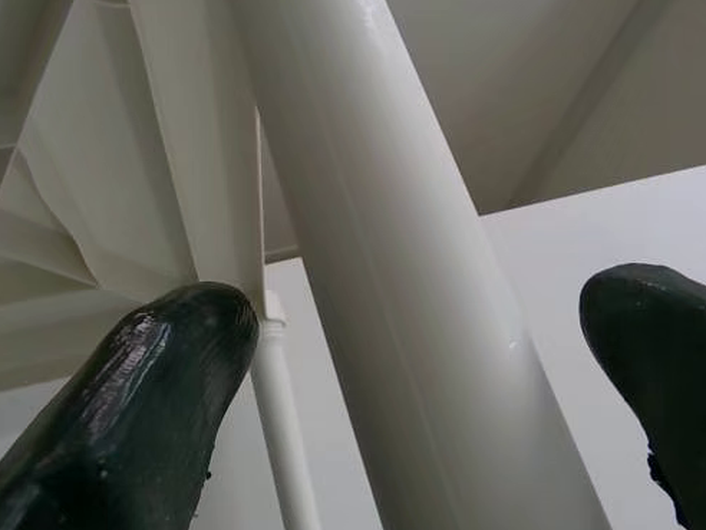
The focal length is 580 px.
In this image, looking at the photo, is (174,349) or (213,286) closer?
(174,349)

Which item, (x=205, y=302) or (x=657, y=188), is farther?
(x=657, y=188)

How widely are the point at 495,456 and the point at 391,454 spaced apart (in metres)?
0.014

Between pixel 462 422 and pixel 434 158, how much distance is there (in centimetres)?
4.1

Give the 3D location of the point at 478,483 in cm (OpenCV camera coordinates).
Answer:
(1.6, 2.9, 7.7)

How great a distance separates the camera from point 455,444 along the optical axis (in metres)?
0.078

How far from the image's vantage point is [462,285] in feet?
0.277

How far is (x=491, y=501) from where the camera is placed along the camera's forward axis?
0.076m

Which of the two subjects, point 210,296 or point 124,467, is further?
point 210,296

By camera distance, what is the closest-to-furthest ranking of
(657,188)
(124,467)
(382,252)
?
(124,467) → (382,252) → (657,188)

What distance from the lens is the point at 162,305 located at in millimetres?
81

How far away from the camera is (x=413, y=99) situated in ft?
0.313

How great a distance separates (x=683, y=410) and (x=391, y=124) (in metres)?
0.058

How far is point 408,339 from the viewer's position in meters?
0.082

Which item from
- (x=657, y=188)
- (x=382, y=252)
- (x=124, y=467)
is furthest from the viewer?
(x=657, y=188)

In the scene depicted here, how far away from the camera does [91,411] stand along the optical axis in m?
0.062

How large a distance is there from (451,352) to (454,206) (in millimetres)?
23

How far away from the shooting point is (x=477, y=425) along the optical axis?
0.078 metres

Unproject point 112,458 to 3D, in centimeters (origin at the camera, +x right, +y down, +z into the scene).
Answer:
(-2.4, 2.0, 6.0)

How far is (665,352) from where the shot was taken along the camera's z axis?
78 millimetres

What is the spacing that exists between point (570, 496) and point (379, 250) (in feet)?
0.139

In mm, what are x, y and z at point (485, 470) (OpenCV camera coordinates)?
(17, 27, 77)
